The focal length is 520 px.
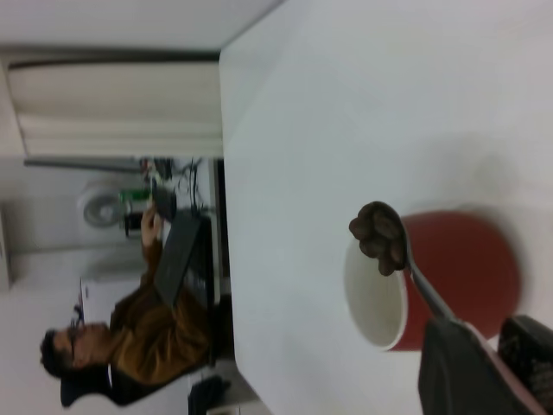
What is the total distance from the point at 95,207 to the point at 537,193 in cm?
292.7

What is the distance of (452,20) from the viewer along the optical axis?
36.5 centimetres

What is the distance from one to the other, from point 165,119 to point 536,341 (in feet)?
2.795

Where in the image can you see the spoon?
[421, 285]

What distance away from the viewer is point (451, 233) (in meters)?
0.321

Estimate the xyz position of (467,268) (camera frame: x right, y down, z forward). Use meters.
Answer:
(0.114, 0.033, 0.309)

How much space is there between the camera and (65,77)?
849 mm

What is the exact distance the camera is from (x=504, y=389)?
9.3cm

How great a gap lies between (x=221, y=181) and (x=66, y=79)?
22.30 inches

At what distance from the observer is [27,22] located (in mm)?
710

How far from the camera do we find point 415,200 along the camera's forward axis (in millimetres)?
421

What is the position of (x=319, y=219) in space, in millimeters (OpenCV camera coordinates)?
(53, 8, 589)

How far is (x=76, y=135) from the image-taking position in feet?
2.892

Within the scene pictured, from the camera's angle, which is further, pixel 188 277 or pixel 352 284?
pixel 188 277

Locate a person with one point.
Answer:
[147,347]

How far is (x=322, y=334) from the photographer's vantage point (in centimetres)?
61.1

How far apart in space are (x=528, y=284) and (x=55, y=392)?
3421 millimetres

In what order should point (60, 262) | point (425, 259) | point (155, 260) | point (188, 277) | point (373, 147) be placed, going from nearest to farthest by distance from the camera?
1. point (425, 259)
2. point (373, 147)
3. point (188, 277)
4. point (155, 260)
5. point (60, 262)

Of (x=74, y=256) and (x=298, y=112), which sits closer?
(x=298, y=112)
